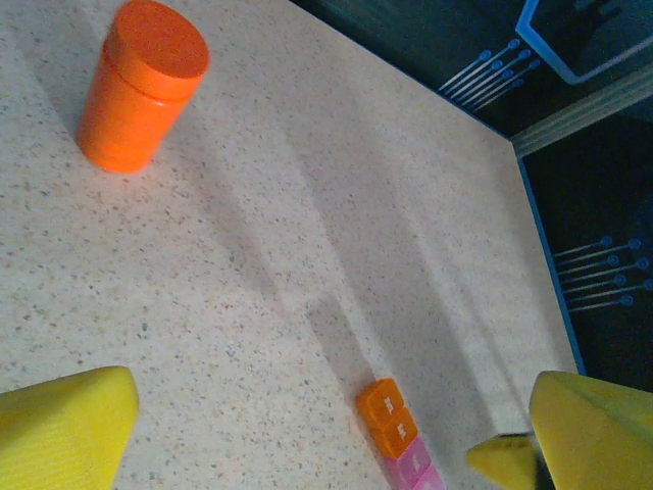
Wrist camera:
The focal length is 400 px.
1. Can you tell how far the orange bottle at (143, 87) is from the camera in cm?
It's about 21.1 cm away.
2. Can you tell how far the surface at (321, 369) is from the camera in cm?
It's about 34.2 cm away.
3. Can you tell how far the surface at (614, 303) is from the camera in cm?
It's about 69.6 cm away.
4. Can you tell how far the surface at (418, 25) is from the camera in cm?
It's about 57.0 cm away.
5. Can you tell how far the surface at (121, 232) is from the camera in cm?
It's about 27.3 cm away.
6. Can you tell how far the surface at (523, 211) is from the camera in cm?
It's about 75.1 cm away.
